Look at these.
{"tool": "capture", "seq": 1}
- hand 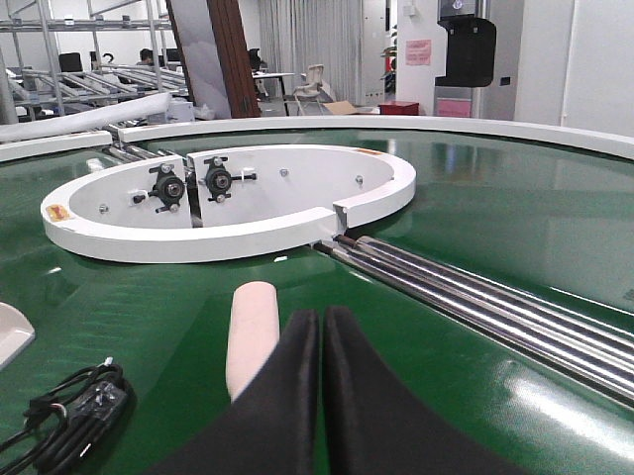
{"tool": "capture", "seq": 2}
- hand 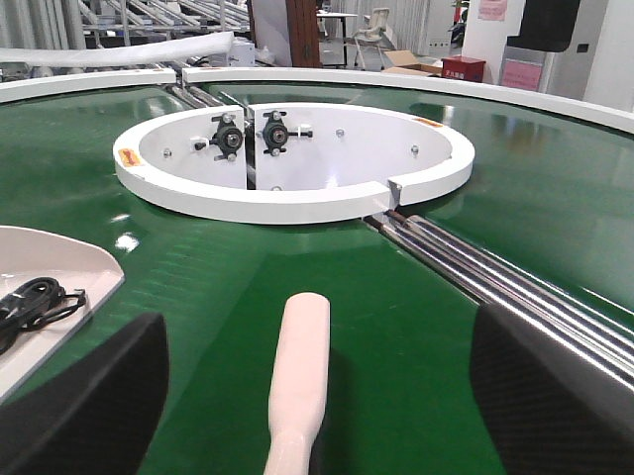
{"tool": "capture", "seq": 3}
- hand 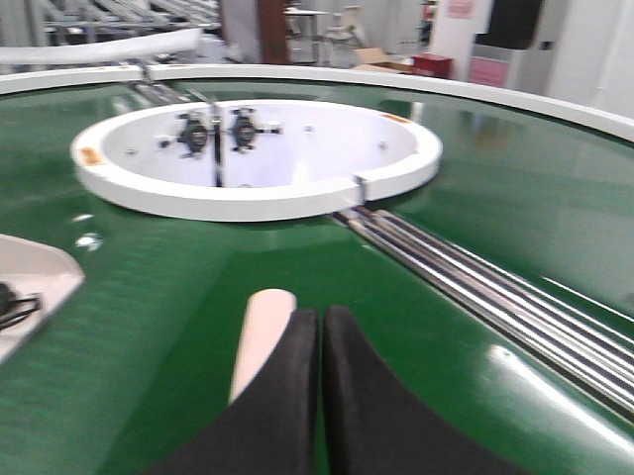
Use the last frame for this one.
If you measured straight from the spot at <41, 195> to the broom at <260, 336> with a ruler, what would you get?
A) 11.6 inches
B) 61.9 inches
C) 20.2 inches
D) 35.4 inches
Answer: C
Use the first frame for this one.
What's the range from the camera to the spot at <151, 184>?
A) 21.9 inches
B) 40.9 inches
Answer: B
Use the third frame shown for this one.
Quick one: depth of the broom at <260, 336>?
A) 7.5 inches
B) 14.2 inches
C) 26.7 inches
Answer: B
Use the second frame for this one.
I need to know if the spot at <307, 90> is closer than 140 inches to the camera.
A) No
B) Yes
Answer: B
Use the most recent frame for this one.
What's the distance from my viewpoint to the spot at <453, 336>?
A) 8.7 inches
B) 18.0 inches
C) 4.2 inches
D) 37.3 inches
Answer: B
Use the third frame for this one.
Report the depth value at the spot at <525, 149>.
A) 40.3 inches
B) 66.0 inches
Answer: A
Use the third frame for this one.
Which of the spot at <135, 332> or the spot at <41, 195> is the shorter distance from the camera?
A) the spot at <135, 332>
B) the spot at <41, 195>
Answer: A
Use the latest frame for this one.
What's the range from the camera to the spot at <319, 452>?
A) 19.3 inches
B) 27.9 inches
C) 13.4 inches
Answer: C
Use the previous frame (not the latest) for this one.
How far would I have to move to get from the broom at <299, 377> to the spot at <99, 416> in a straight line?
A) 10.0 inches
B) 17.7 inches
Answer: A
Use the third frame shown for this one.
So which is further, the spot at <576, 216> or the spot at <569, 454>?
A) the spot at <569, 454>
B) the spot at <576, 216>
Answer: B
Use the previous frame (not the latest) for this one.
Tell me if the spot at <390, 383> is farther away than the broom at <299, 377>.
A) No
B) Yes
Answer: B
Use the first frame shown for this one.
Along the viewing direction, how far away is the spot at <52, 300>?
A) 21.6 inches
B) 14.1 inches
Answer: A
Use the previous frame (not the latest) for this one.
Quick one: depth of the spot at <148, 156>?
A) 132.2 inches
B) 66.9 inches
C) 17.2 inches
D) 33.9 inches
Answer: D
